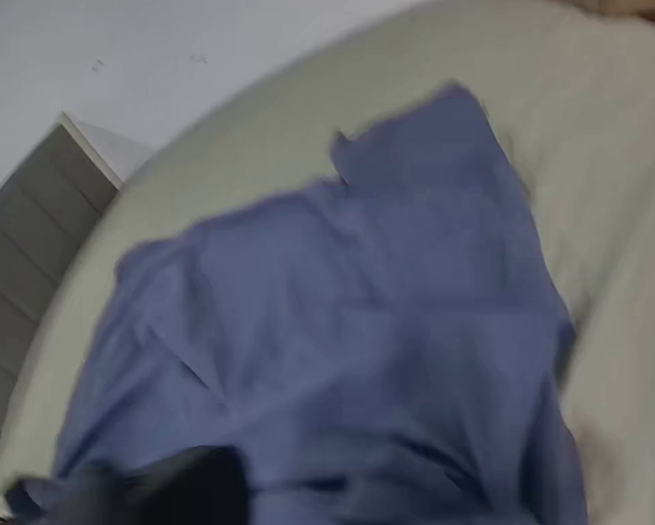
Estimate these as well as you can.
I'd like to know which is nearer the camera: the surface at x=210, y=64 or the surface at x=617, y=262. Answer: the surface at x=617, y=262
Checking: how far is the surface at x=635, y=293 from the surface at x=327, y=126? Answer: ~454 mm
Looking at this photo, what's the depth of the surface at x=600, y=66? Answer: ~309 mm
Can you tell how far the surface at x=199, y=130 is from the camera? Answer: ~1071 mm
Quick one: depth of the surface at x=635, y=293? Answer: ~164 mm
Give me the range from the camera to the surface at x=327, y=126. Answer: ~529 mm
